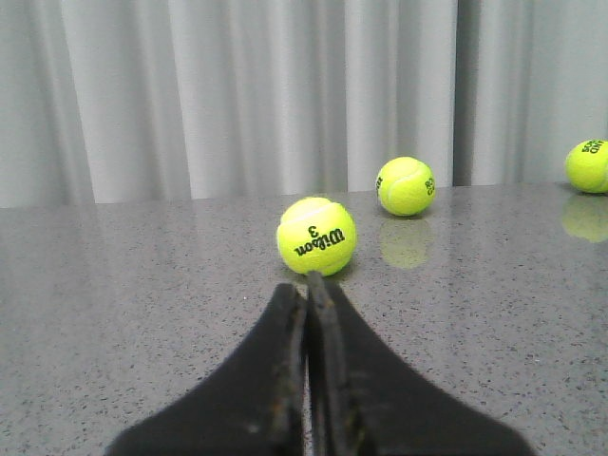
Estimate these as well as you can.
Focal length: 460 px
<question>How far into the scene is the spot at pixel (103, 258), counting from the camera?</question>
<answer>about 19.0 in</answer>
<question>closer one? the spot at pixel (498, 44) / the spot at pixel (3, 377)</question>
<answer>the spot at pixel (3, 377)</answer>
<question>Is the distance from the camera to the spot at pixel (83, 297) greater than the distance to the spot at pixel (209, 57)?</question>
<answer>nope</answer>
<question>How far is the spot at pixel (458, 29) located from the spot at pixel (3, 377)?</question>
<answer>about 24.2 in</answer>
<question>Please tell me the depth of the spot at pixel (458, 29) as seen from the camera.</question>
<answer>about 24.5 in</answer>
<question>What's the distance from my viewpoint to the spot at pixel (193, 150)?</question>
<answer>about 26.0 in</answer>
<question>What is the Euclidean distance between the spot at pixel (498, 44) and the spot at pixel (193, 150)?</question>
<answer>about 16.9 in</answer>
